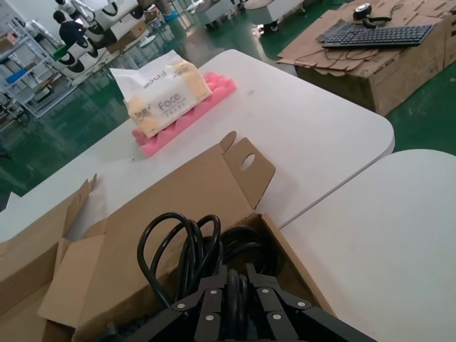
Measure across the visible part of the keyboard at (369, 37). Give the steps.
Real size ≈ 43.7 cm
Edge pixels: (327, 39), (427, 35)
Apparent size = √((427 − 327)² + (39 − 35)²) = 100 px
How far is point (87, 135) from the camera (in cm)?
350.6
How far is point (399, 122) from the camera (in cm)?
118.5
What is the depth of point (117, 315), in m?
0.292
